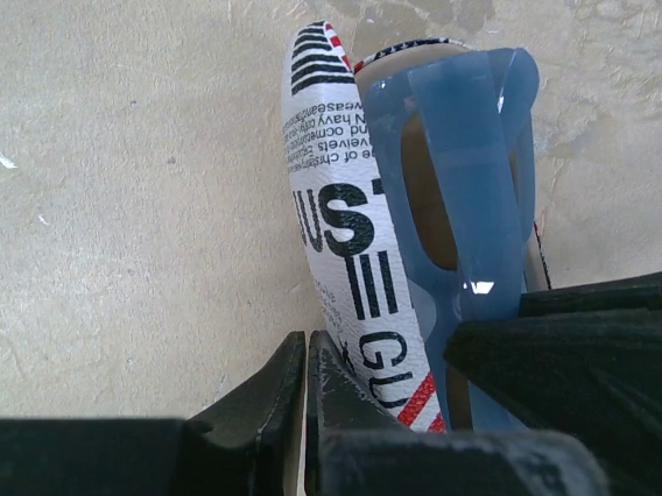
<question>So how far away from us is the surface at <85, 2> in this picture?</question>
<answer>Approximately 15.1 cm</answer>
<question>Please report the distance between the lens and the surface at <373, 416>.</question>
<answer>Approximately 7.9 cm</answer>
<question>So how far away from us is the surface at <301, 484> in this picture?</question>
<answer>Approximately 4.6 cm</answer>
